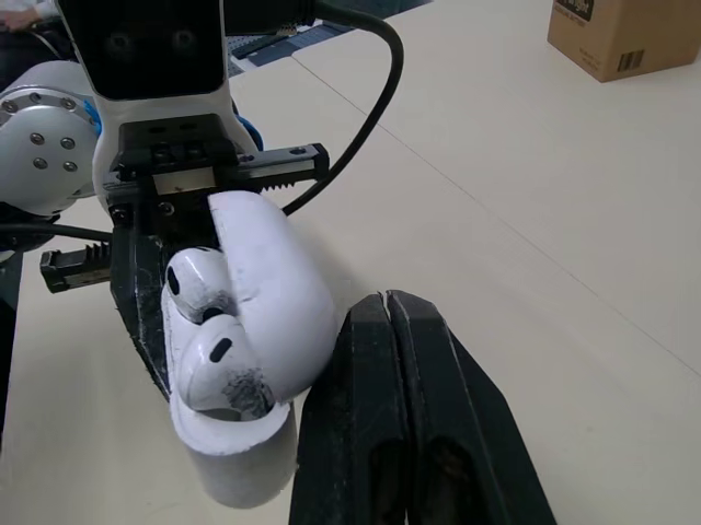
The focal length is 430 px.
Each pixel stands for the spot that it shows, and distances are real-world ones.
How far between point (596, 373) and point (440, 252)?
13.9 cm

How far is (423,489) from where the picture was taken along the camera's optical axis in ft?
0.20

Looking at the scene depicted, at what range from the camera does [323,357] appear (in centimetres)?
7.1

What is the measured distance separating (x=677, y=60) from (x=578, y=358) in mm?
420

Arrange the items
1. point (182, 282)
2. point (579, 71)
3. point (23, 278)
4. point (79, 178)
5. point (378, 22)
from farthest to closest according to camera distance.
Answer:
point (579, 71) → point (23, 278) → point (79, 178) → point (378, 22) → point (182, 282)

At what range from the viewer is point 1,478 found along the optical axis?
26.0 cm

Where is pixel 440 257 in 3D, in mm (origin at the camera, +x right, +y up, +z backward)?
(69, 4, -339)

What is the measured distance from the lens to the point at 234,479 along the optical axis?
6.8 centimetres

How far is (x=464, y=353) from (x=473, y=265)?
269mm

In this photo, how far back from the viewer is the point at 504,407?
0.211 feet

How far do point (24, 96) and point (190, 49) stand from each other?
0.11 meters

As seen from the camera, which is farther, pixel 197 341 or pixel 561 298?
pixel 561 298

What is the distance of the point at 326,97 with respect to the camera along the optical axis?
0.56 m

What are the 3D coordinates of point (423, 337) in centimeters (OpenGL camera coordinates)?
(1.1, -1.2, -7.0)

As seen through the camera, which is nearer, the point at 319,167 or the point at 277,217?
the point at 277,217

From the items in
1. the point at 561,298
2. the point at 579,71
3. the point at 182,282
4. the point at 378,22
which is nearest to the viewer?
the point at 182,282

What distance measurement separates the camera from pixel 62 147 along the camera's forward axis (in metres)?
0.20

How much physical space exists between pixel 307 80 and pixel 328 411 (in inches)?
24.44

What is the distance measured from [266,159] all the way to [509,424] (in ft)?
0.43

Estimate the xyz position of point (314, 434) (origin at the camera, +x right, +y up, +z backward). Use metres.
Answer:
(-0.005, -0.024, -0.061)

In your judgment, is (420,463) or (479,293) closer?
(420,463)

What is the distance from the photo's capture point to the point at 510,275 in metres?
0.32

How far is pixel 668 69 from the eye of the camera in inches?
19.00
